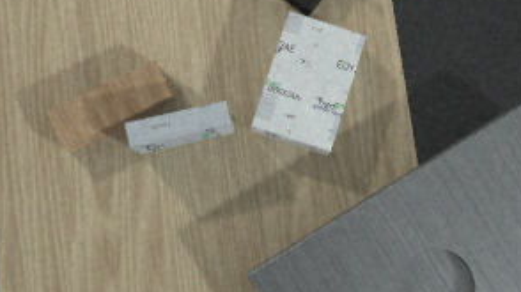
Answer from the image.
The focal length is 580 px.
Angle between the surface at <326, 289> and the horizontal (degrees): 0°
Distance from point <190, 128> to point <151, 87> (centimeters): 4 cm
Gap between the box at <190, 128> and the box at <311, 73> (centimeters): 1 cm
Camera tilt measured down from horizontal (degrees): 83°
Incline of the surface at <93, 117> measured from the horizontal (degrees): 0°
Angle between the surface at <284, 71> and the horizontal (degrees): 0°
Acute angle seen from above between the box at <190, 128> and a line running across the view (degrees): 13°
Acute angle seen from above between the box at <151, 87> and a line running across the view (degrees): 27°
